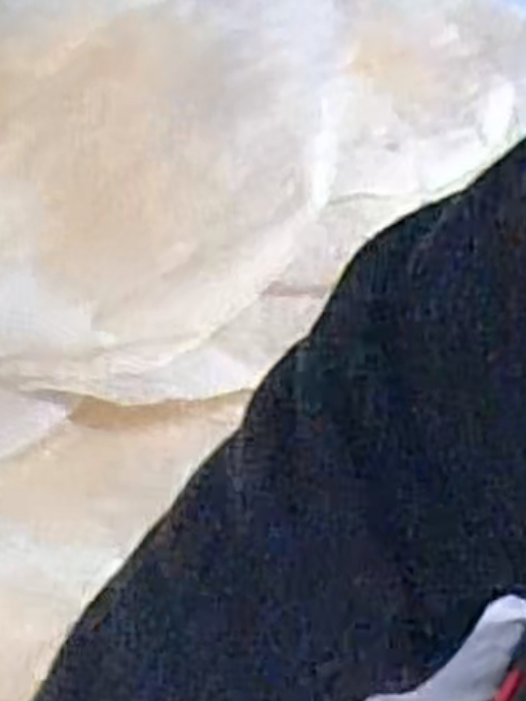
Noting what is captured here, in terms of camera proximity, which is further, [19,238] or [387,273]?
[19,238]

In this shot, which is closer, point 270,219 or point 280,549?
point 280,549

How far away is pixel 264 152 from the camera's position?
75.8cm

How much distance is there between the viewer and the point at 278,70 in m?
0.830

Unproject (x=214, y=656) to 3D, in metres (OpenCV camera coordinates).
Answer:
(-0.015, 0.093, 0.336)

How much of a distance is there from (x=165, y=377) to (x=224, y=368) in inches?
1.45

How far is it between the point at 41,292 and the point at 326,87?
281 millimetres

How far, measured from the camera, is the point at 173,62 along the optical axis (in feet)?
2.729

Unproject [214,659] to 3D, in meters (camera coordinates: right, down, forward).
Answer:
(-0.015, 0.093, 0.336)

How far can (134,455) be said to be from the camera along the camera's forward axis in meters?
0.652

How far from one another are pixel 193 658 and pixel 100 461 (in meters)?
0.322

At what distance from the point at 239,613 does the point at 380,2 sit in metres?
0.749

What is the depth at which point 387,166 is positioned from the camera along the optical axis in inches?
30.46

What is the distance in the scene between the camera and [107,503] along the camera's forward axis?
2.073 ft

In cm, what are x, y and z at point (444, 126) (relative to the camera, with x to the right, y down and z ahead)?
(12.7, -15.7, 83.9)

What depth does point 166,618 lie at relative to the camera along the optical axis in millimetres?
338

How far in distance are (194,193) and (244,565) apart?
0.428 meters

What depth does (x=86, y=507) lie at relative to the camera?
2.067ft

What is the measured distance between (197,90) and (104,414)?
27.0 centimetres

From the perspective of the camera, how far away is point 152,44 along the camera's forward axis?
840 millimetres
